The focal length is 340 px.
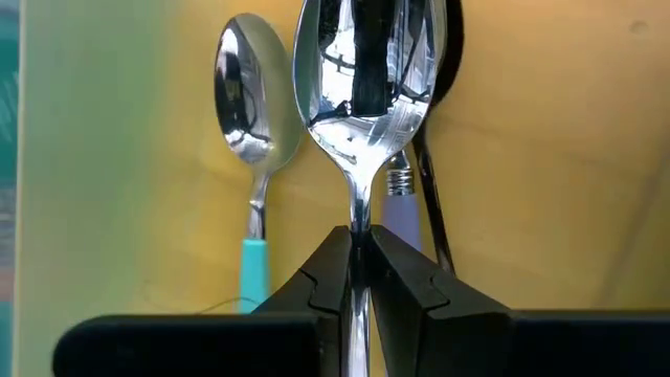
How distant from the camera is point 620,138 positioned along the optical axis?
113 millimetres

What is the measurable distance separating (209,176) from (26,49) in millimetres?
119

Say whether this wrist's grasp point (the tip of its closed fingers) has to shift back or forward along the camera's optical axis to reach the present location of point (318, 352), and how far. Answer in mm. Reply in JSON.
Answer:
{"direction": "back", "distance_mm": 73}

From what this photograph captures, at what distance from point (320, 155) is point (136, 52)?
0.100m

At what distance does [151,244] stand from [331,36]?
13.7cm

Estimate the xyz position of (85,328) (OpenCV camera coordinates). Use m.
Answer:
(-0.026, 0.014, 0.035)

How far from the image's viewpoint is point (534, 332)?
3.5cm

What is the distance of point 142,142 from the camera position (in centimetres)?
16.2

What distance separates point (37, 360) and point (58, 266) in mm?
67

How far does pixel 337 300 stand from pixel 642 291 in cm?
12.0

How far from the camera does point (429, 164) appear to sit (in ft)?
0.415

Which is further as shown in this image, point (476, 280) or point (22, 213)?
point (22, 213)

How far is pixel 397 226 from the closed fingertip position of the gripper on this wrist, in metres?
0.022

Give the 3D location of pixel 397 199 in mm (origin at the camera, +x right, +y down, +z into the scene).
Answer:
(23, 4, 124)

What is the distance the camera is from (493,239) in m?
0.129

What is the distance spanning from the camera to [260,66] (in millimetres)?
116

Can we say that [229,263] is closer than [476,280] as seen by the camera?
No

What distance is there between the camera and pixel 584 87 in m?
0.113

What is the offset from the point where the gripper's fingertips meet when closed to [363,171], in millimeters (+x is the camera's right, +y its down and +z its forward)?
(-1, -24, -8)

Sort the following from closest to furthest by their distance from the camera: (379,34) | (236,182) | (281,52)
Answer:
(379,34) < (281,52) < (236,182)

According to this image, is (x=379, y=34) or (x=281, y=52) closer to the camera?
(x=379, y=34)

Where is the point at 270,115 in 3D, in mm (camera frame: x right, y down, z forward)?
(-22, -26, 121)

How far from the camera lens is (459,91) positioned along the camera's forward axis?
0.124m

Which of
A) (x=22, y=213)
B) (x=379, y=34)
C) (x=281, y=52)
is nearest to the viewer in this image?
(x=379, y=34)

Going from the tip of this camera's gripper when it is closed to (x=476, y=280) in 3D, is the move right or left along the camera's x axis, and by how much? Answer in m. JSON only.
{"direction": "right", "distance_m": 0.046}

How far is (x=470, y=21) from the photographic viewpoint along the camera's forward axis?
12.0cm

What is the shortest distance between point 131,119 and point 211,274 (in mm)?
84
